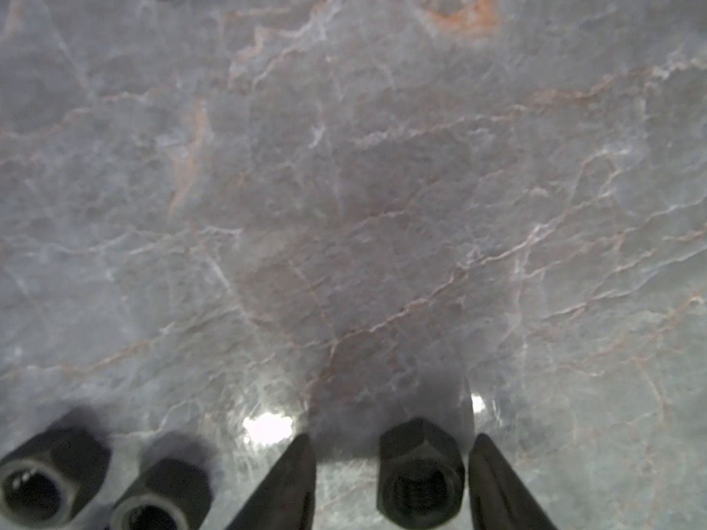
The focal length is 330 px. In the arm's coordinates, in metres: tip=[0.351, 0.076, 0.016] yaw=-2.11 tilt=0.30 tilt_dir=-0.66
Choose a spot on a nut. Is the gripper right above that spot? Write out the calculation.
Nut: at (420, 472)
Spot straight below the gripper: (388, 458)
Gap right in the image ≈ 0.009 m
Gap up in the image ≈ -0.003 m
Image right, in the arm's axes = (cos(yaw), sin(yaw)) = (cos(-2.11), sin(-2.11)) = (-0.513, -0.858)
Image up, in the arm's axes = (-sin(yaw), cos(yaw)) = (0.858, -0.513)
Move = gap right * image right + gap up * image up = 0.009 * (-0.513, -0.858) + (-0.003) * (0.858, -0.513) = (-0.007, -0.006) m
Target = tip + move = (0.351, 0.076) + (-0.007, -0.006) = (0.344, 0.070) m
Distance to move = sqrt((-0.007)^2 + (-0.006)^2) = 0.009 m
Lined up (within 0.02 m)? 0.009 < 0.02, so yes
